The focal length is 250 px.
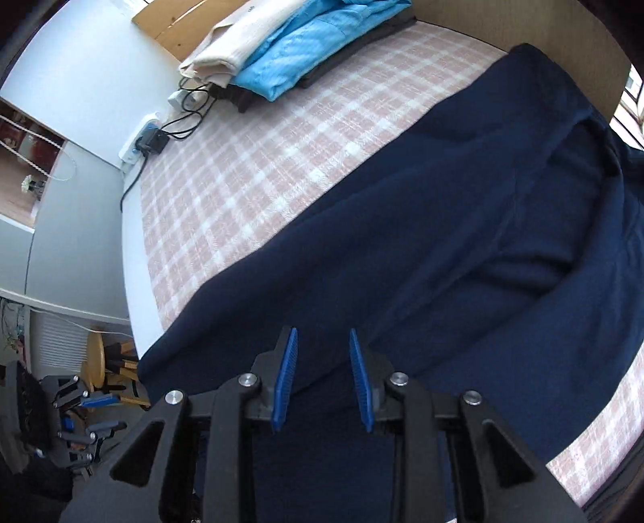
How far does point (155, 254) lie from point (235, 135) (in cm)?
18.5

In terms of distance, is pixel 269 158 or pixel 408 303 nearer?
pixel 408 303

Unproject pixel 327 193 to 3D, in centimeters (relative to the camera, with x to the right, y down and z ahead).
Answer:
(0.3, -5.7, 18.6)

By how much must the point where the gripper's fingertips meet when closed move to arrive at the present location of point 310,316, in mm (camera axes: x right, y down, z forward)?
(-10, -4, 33)

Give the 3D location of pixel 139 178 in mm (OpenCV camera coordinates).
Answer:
(-369, -178, 368)

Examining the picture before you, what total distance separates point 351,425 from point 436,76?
1.071 ft

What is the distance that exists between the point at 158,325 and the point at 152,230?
0.14m

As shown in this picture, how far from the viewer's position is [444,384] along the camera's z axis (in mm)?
127

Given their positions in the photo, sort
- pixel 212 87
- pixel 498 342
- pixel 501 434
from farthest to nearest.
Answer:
pixel 212 87, pixel 498 342, pixel 501 434

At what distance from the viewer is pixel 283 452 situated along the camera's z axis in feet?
0.49

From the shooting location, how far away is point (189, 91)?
34.1cm

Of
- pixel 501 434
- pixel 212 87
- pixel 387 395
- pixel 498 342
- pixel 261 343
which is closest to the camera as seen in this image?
pixel 501 434

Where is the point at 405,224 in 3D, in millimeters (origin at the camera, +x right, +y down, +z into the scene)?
(52, -27, 151)

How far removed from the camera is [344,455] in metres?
0.14

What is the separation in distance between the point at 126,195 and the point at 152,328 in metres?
0.34

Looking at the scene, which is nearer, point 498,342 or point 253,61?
point 498,342

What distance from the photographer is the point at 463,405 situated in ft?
0.20

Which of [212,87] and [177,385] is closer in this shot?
[177,385]

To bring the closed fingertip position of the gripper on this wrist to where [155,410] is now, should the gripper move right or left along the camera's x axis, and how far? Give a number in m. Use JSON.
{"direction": "left", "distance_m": 0.055}

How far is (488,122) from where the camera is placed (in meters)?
0.15

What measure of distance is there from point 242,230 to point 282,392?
171 mm

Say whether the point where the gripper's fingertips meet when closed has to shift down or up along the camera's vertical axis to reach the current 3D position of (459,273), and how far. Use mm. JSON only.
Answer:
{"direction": "up", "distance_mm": 32}

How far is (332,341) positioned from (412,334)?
5.1 centimetres

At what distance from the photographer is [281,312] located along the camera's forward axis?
0.17 m

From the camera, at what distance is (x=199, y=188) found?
0.26 m

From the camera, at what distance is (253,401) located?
2.74 inches

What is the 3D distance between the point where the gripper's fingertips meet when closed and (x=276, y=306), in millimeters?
55
